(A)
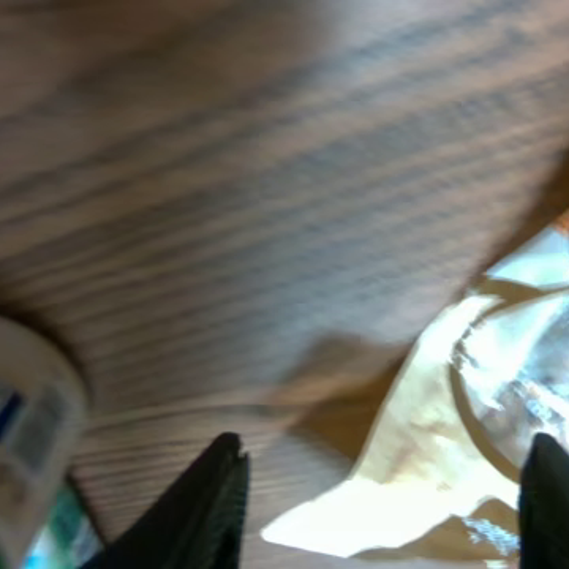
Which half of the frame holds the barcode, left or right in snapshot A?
left
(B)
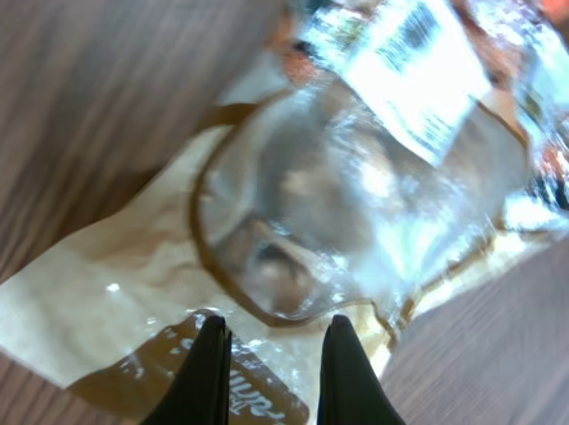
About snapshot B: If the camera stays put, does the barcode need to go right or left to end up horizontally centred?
left
